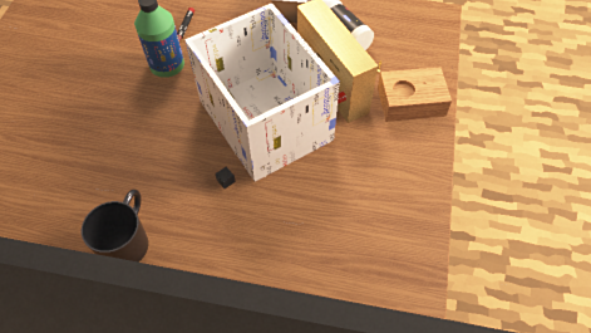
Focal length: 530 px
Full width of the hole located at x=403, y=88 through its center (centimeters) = 3.9
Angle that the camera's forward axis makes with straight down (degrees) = 32
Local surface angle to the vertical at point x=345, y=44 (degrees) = 90
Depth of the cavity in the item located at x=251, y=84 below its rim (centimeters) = 14.3
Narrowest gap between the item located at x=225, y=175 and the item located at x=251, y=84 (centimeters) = 2.7
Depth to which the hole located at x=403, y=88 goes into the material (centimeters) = 1.0
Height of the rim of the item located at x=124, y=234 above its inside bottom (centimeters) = 6.9
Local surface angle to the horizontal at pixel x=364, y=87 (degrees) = 90
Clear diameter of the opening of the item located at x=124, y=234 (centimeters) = 7.5
